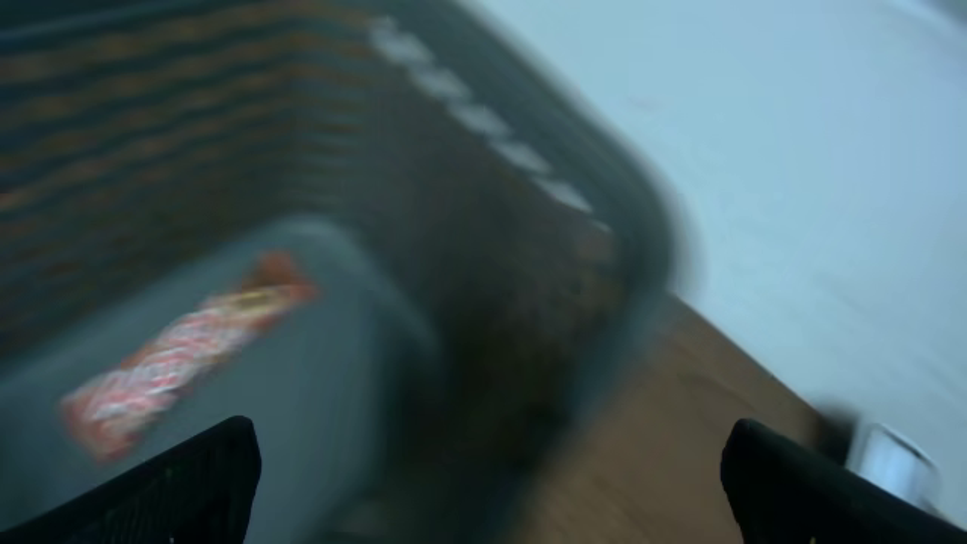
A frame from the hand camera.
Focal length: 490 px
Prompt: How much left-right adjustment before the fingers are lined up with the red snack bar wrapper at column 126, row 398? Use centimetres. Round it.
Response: 24 centimetres left

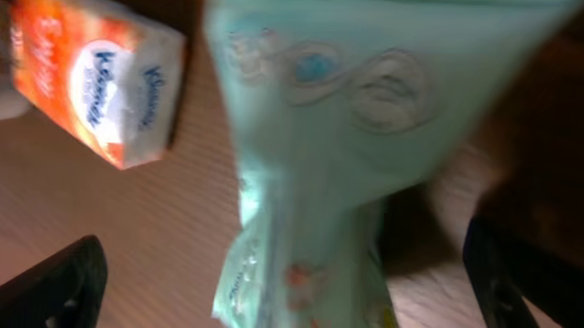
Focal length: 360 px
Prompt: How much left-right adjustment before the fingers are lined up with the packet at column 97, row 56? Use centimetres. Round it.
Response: 6 centimetres left

